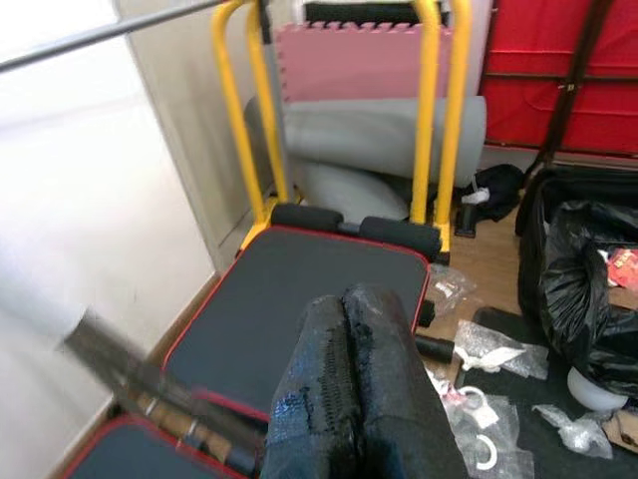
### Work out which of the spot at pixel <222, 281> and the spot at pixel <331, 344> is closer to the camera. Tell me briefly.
I'd say the spot at pixel <331, 344>.

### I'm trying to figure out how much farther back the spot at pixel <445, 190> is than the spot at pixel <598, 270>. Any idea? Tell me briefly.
The spot at pixel <445, 190> is farther by 34.1 cm.

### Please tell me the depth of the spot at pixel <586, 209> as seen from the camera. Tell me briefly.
Approximately 94.4 cm.

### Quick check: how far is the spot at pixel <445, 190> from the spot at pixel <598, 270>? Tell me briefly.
About 44.5 cm.

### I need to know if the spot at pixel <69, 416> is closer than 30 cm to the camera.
No.

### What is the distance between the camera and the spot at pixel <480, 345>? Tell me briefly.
Roughly 93.7 cm from the viewpoint.

